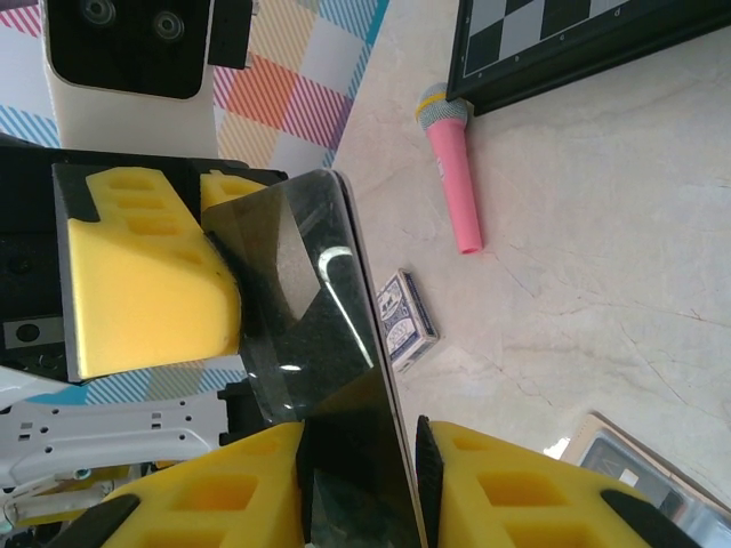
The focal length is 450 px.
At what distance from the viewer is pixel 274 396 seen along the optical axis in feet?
0.30

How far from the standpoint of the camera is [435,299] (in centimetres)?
45.3

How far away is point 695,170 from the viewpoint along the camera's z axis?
0.917 ft

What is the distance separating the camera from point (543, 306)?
0.35 meters

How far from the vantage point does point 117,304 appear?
89 mm

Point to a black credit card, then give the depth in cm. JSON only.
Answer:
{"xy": [307, 325], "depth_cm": 7.6}

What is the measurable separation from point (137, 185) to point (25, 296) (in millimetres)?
58

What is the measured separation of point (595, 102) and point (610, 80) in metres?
0.02

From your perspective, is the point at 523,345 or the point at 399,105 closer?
the point at 523,345

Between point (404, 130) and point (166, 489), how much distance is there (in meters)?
0.53

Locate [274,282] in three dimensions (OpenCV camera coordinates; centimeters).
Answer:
(-1.5, 0.1, 8.1)

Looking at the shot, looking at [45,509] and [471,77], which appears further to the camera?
[45,509]

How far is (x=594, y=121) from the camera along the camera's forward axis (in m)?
0.34

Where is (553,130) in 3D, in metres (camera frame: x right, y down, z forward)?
(0.161, -0.121, 0.371)

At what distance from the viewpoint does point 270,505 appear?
6.1 cm

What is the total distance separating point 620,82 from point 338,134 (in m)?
0.48

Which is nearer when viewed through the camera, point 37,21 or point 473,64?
point 473,64

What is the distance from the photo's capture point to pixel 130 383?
27.96 inches
